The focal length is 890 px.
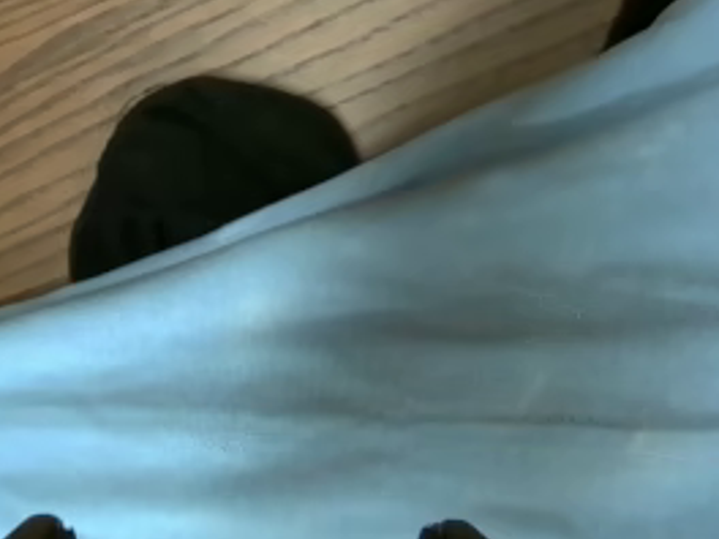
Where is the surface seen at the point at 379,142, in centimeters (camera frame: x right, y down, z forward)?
(0.6, -4.6, 32.3)

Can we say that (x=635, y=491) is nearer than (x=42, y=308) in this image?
Yes

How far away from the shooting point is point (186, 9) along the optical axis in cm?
31.3

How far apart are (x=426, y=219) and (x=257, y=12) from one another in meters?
0.102

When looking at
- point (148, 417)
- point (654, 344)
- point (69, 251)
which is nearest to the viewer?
point (654, 344)

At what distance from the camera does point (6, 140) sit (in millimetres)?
327

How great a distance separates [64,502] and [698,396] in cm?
21.6

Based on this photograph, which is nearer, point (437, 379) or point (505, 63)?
point (437, 379)

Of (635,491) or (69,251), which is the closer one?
(635,491)

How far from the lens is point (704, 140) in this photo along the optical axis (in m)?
0.254

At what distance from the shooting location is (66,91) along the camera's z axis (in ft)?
1.055

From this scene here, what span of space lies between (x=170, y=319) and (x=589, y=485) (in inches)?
5.67

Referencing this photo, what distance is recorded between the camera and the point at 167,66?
31.8 centimetres

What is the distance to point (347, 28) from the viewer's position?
0.313 m

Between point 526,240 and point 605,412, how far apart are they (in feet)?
0.190

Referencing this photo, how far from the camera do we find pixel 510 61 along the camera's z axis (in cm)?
31.4

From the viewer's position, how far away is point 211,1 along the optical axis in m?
0.312

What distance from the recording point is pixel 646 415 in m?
0.280

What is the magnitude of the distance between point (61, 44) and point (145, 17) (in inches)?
1.35

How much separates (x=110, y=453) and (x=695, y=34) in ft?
0.755

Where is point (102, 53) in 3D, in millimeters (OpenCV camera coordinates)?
(-96, -81, 318)

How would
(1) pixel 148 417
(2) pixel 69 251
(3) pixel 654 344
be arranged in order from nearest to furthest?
1. (3) pixel 654 344
2. (1) pixel 148 417
3. (2) pixel 69 251

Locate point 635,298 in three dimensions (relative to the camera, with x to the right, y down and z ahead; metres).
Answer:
(0.080, 0.008, 0.273)
